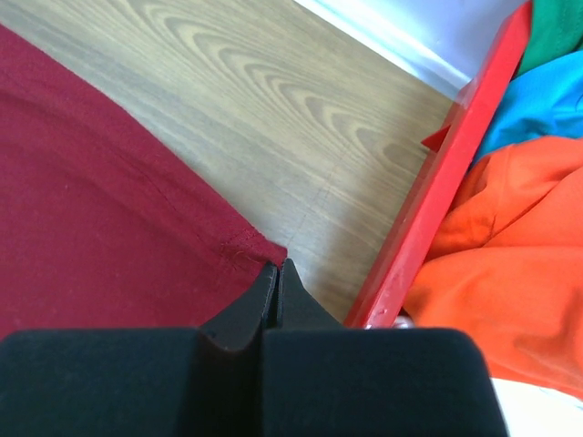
[request] Quick one: depth of pixel (344, 66)?
A) 400 millimeters
B) 254 millimeters
[reply] B
[request] Estimate the distance that separates pixel (148, 276) and pixel (46, 202).
A) 72 millimeters
B) 39 millimeters
C) 22 millimeters
[reply] A
[request] Can you tell how far pixel (46, 202) is from the camera?
A) 129 millimeters
B) 204 millimeters
[reply] B
[request] Depth of pixel (466, 69) from the viewer?
A) 263 millimeters
B) 577 millimeters
[reply] A
[request] Say the depth of pixel (94, 34).
A) 359 millimeters
B) 231 millimeters
C) 556 millimeters
[reply] B
[request] What distance separates pixel (94, 34) from pixel (344, 66)?
A) 82 millimeters
B) 243 millimeters
C) 117 millimeters
D) 169 millimeters
[reply] D
[request] Pixel (317, 168) is how far from the camera?
A) 463 millimeters
B) 246 millimeters
C) 875 millimeters
D) 130 millimeters
[reply] B
